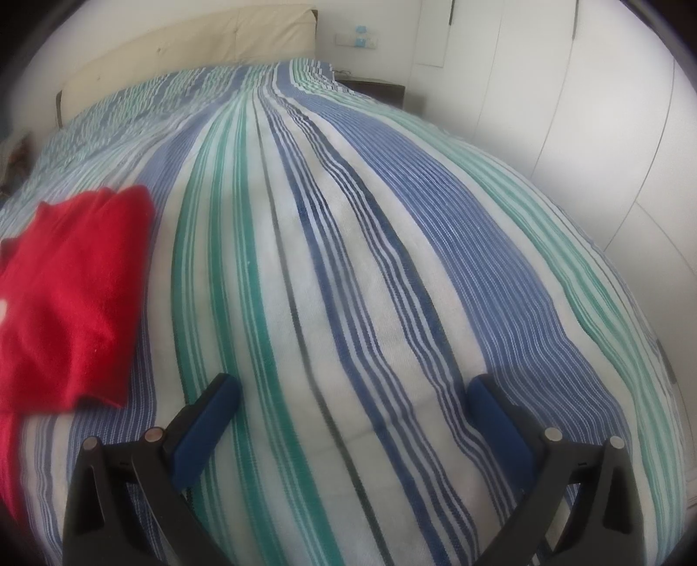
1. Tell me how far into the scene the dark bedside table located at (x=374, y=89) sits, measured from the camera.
1026 mm.
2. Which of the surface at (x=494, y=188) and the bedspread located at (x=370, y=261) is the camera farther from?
The surface at (x=494, y=188).
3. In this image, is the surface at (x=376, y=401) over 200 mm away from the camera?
No.
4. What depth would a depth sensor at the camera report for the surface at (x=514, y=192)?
175 mm.
